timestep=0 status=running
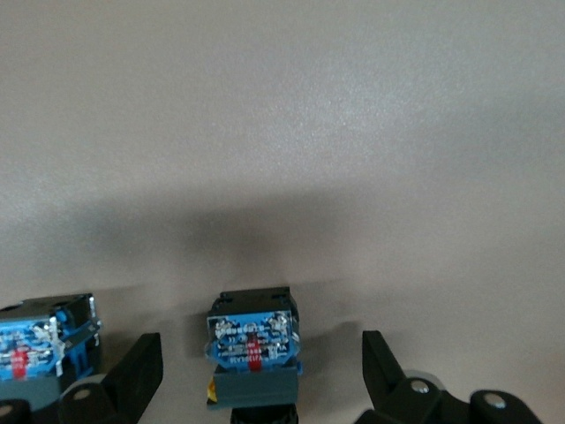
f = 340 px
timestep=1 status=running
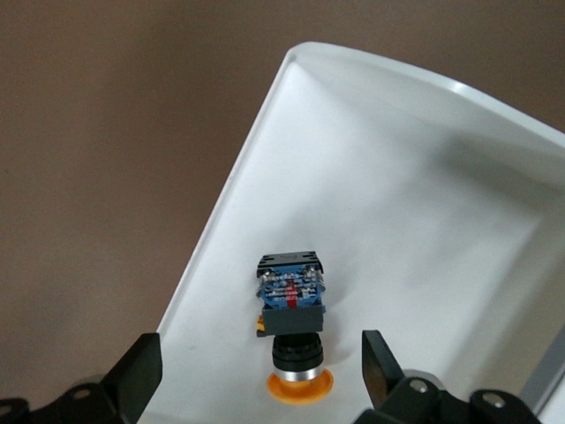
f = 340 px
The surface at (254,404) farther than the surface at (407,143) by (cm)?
4.2
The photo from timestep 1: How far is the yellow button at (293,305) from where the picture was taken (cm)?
20.8
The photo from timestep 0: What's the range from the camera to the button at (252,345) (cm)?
13.4
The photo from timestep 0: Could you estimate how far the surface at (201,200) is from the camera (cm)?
15.3
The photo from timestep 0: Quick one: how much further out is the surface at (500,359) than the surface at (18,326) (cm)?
2.7
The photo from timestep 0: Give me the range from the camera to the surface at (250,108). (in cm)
14.8
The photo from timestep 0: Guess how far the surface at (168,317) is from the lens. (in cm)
15.9
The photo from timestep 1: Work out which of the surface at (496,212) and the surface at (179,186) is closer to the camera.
surface at (496,212)
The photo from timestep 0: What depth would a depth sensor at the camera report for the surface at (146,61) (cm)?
14.6
